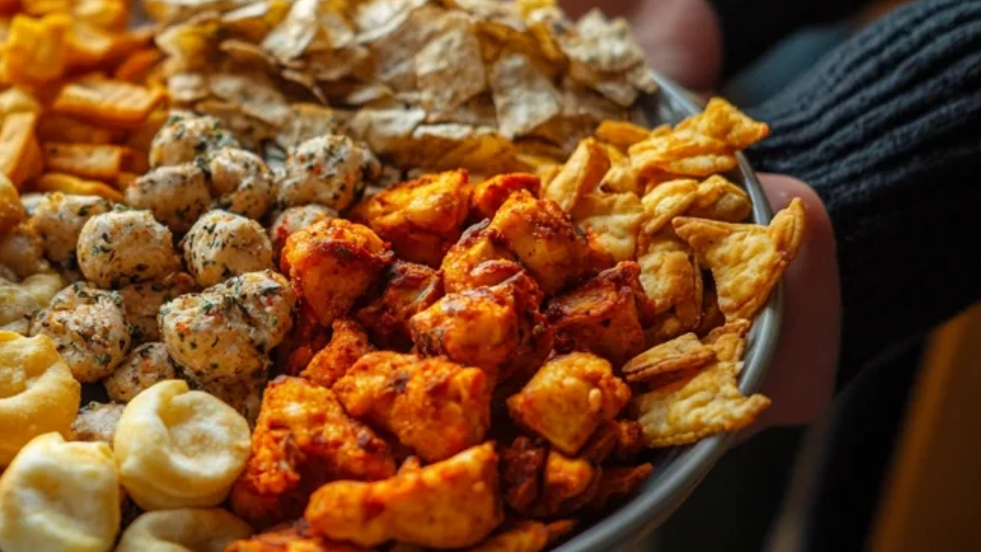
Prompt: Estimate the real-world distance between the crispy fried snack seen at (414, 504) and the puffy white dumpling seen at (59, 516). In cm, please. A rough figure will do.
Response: 10 cm

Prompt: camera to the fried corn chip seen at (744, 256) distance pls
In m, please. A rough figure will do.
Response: 0.61 m

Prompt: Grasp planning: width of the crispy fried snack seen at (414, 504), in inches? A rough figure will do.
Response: 1 in

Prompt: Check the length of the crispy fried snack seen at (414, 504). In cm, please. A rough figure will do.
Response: 5 cm

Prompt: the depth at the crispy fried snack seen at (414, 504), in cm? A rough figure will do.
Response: 55 cm

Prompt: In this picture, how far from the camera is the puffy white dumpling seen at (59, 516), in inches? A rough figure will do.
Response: 22 in

